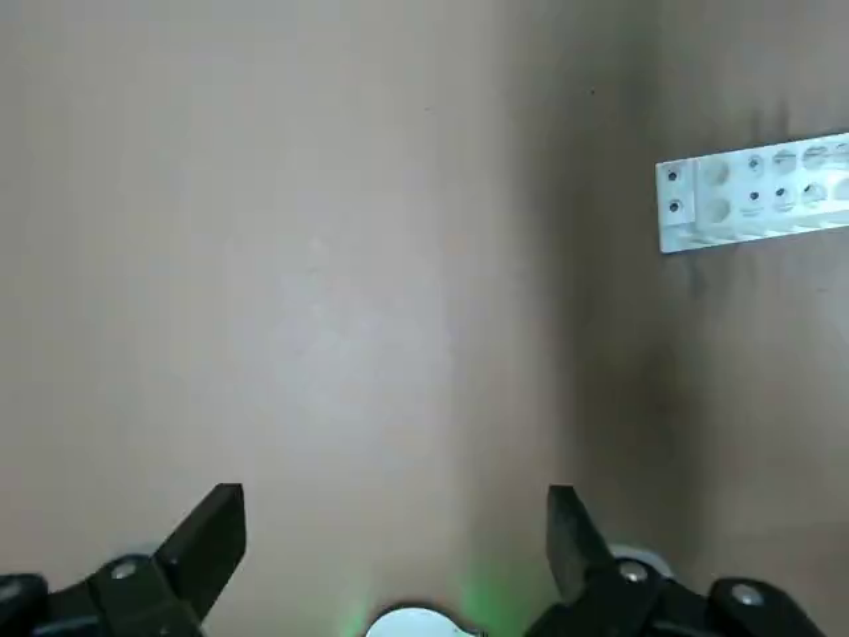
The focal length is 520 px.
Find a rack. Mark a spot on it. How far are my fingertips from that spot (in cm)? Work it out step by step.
Where the fingertips would meet: at (399, 492), depth ≈ 15.6 cm
Rack: at (756, 206), depth ≈ 52.3 cm
Ahead = object depth − fingertip depth = 52.3 − 15.6 = 36.7 cm
Right of the fingertips ≈ 34.7 cm
Down from the fingertips ≈ -17.3 cm
Total distance = √(ahead² + right² + down²) = √(36.7² + 34.7² + (-17.3)²) = 53.4 cm
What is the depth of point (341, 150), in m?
0.571
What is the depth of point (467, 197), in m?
0.581
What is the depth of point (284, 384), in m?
0.638
